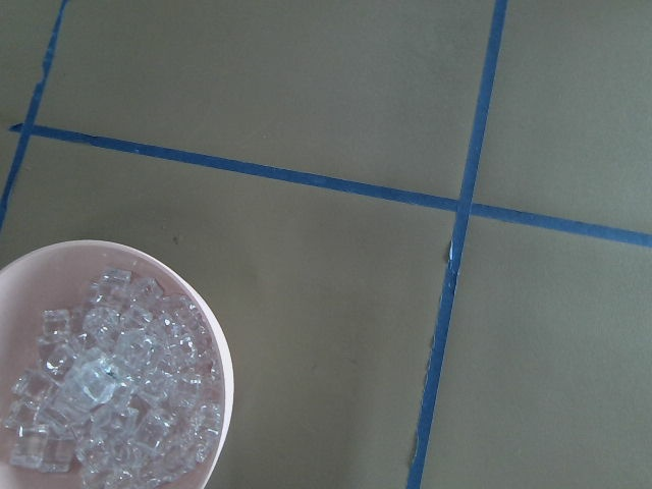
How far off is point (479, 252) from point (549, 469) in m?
0.17

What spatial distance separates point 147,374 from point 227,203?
0.500ft

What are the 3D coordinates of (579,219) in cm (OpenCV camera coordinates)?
(20.1, -1.9, 37.5)

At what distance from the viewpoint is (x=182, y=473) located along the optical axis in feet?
1.12

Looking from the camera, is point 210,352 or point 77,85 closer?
point 210,352

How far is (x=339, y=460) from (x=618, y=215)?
29.3cm

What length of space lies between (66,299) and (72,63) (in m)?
0.23

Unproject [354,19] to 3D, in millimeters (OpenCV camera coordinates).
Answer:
(24, -200, 421)

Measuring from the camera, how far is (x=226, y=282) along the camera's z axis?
1.311 ft

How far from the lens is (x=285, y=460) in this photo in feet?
1.23

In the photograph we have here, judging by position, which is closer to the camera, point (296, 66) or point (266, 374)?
point (266, 374)

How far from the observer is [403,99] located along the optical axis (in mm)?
405

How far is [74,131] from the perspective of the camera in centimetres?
43.6

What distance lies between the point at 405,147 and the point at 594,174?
0.499 ft

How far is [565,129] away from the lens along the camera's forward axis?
386mm

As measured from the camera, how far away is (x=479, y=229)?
1.255ft

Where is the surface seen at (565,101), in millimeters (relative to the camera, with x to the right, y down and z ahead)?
(198, -117, 390)

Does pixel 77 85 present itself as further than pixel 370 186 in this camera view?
Yes

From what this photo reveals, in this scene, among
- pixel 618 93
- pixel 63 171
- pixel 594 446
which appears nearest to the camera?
pixel 594 446

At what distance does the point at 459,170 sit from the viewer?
1.283 ft

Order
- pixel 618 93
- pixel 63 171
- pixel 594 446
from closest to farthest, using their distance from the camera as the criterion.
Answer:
pixel 594 446, pixel 618 93, pixel 63 171

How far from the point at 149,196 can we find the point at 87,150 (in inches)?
3.03

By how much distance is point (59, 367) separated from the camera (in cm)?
35.5
